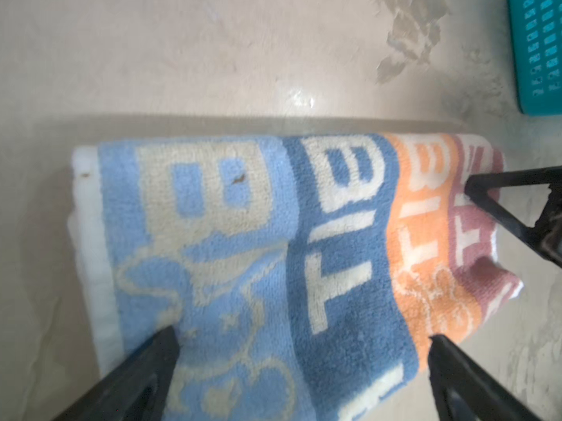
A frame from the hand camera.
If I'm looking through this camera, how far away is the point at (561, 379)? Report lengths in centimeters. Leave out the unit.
30.0
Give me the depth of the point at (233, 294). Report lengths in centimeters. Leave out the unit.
10.3
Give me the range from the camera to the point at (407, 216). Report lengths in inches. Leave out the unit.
5.8
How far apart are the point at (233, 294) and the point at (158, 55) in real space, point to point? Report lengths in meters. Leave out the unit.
0.094
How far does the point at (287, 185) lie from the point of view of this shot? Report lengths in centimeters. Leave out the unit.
10.2
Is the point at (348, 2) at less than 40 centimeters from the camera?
Yes.
